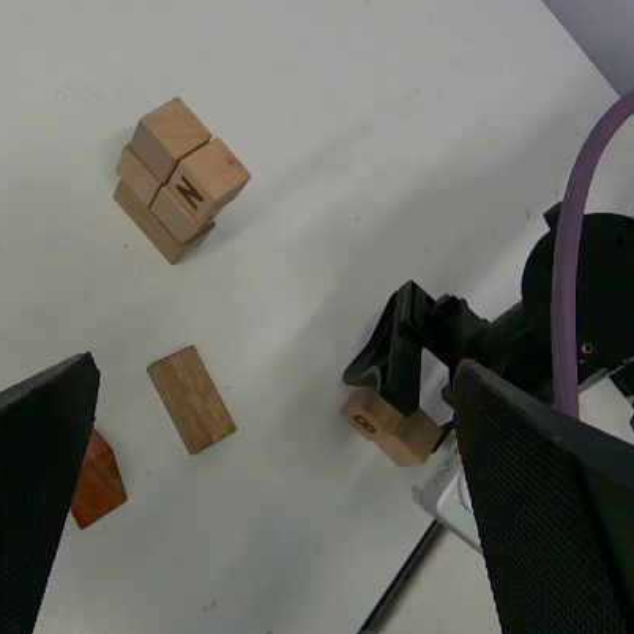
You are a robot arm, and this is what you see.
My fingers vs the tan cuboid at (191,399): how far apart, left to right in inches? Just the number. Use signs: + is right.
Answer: -2.3
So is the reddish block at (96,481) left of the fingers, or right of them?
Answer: left
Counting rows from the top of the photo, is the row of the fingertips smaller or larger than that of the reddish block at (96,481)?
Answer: Smaller.
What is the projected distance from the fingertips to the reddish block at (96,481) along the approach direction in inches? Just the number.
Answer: 1.9
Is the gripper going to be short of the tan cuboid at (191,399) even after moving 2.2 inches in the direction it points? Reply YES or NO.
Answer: YES.
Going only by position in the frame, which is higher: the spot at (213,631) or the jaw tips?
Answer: The jaw tips.
